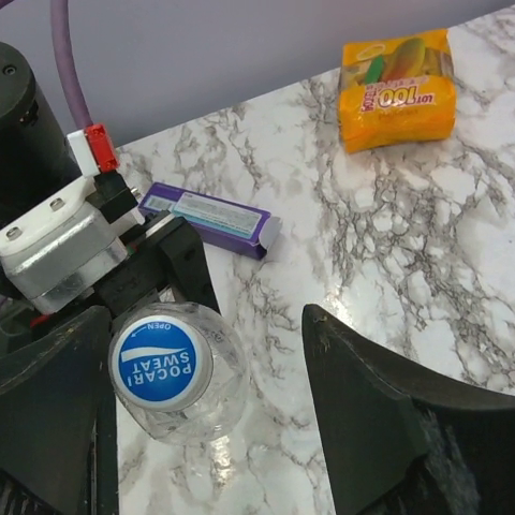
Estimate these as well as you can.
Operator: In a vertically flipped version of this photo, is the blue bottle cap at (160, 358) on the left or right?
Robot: Left.
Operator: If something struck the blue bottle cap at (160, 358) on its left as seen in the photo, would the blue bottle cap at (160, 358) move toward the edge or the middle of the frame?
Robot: The middle.
